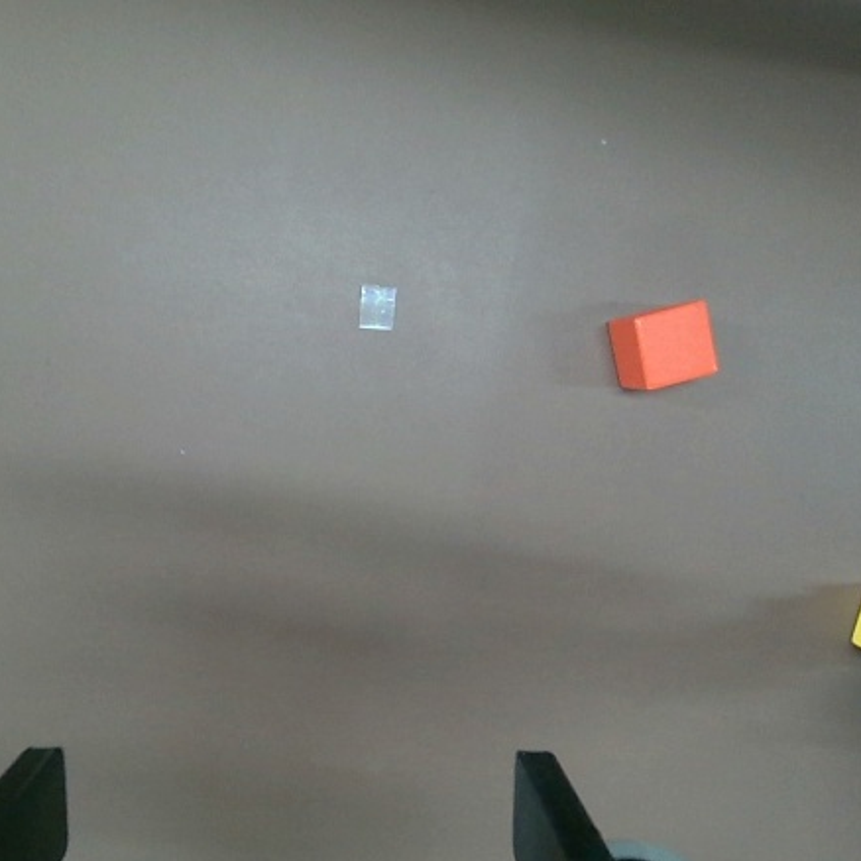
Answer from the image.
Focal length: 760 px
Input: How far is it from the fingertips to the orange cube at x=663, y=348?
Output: 428 millimeters
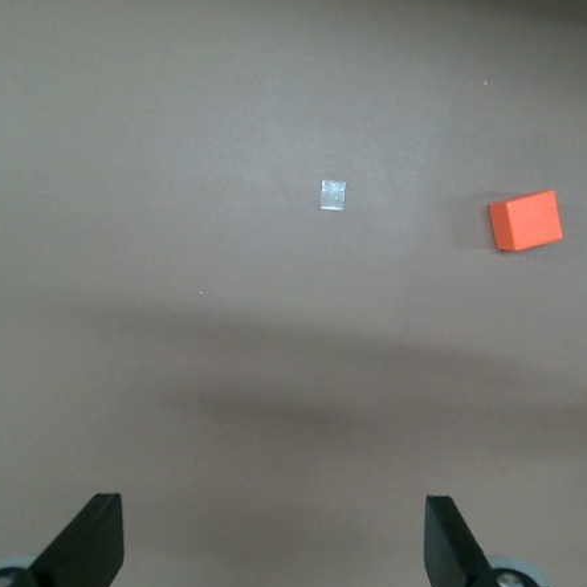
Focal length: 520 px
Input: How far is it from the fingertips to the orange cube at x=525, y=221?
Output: 428 millimeters
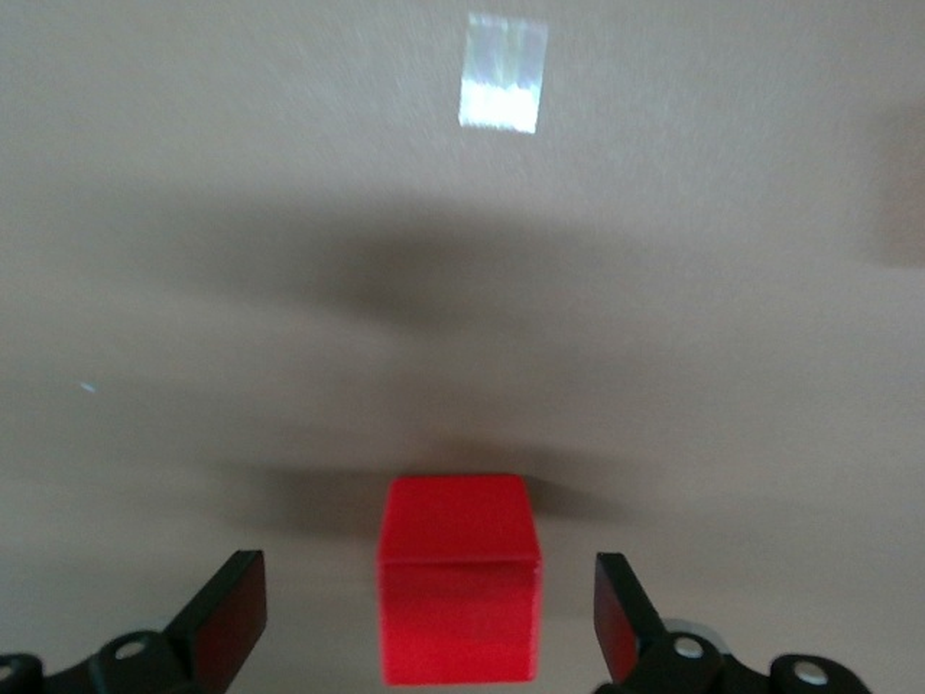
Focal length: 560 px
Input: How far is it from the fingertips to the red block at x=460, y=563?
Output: 9 millimeters
